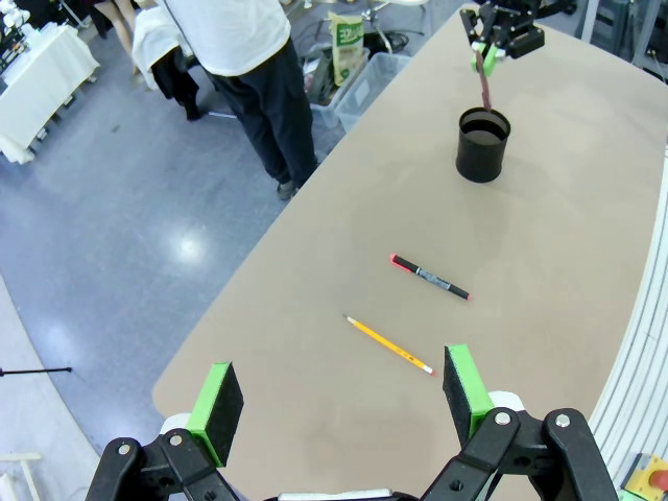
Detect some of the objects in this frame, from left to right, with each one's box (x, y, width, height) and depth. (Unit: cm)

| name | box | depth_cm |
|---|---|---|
| white cloth | [0, 26, 99, 137] | 245.1 |
| white cloth | [133, 6, 59, 84] | 167.7 |
| white cloth | [160, 0, 130, 76] | 94.9 |
| clear plastic bin | [310, 48, 59, 80] | 185.4 |
| green and white bag | [329, 11, 35, 76] | 169.9 |
| clear plastic bin | [336, 52, 74, 81] | 194.3 |
| black marker pen | [390, 254, 82, 47] | 57.2 |
| black cup | [456, 108, 54, 75] | 57.1 |

